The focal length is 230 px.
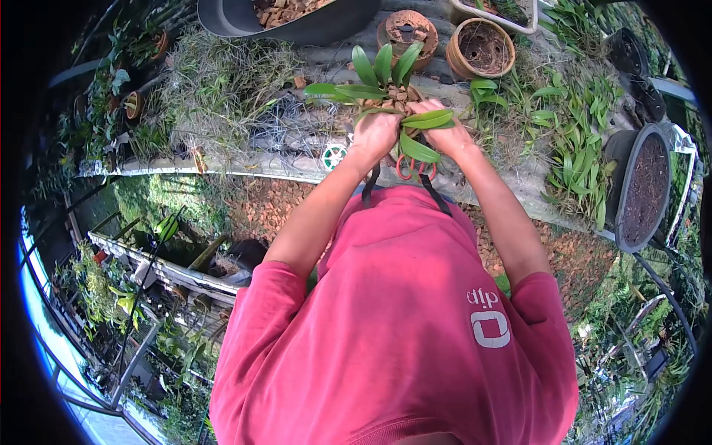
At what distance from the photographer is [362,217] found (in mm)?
380

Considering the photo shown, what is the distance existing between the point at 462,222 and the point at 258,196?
132.9 centimetres

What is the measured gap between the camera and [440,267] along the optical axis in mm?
266

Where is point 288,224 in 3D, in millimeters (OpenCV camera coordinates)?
(-127, -5, 345)

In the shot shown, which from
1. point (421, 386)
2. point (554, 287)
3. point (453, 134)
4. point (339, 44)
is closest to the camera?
point (421, 386)

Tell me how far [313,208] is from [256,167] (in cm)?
46.5

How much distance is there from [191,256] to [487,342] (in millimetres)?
2231

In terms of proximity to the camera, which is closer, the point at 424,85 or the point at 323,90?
the point at 323,90

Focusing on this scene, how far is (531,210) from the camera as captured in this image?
2.231 ft

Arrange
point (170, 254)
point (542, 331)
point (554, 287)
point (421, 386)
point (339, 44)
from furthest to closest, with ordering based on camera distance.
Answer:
point (170, 254) > point (339, 44) > point (554, 287) > point (542, 331) > point (421, 386)

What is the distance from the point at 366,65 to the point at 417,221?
290 mm

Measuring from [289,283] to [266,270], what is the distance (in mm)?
39

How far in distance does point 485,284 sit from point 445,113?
28.3 centimetres

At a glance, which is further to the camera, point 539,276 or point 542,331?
point 539,276

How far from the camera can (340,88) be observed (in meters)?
0.336

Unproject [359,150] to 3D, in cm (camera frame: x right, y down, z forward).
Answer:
(-1.8, -13.8, 39.4)

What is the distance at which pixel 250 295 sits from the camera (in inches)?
10.68

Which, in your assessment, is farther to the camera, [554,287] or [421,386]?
[554,287]

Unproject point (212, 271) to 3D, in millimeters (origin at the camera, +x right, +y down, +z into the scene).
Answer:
(-1098, 308, 1309)

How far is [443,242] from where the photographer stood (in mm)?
297

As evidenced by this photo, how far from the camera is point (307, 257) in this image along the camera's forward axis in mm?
352

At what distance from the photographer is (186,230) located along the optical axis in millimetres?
1515

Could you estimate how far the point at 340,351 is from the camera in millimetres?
180
